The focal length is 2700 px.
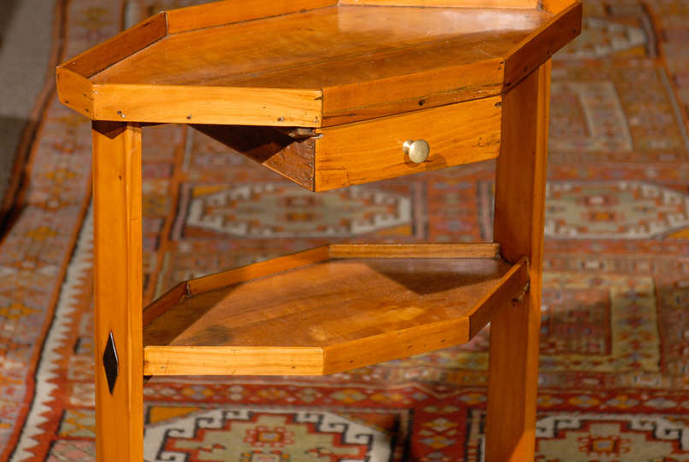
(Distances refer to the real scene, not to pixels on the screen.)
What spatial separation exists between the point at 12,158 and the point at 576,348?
203 centimetres

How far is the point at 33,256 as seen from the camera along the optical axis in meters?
5.95

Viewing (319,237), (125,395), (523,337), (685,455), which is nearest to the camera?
(125,395)

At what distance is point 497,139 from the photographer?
2927 millimetres

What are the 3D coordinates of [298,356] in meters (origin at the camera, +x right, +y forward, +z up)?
(-0.05, 2.95, -0.14)

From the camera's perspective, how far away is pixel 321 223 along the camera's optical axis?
20.5ft

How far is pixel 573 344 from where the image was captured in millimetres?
5348

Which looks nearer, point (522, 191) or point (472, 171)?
point (522, 191)

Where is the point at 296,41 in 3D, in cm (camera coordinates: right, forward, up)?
(-6, 309, 22)

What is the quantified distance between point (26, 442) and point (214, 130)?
196 centimetres

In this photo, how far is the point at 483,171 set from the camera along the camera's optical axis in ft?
21.9

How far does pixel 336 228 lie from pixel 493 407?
2.47 metres

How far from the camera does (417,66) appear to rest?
9.64 ft

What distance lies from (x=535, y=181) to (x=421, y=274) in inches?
7.5

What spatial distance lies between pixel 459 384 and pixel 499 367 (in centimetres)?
143

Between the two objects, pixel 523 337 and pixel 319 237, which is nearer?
pixel 523 337

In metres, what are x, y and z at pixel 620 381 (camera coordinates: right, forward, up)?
(0.53, 5.13, -0.29)

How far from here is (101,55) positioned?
2869 mm

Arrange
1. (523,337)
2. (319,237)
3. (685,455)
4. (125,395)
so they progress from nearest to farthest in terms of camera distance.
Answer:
(125,395)
(523,337)
(685,455)
(319,237)

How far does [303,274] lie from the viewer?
3452 millimetres

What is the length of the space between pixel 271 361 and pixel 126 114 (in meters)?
0.40

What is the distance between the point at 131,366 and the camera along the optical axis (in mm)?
2985

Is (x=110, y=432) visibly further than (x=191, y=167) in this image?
No
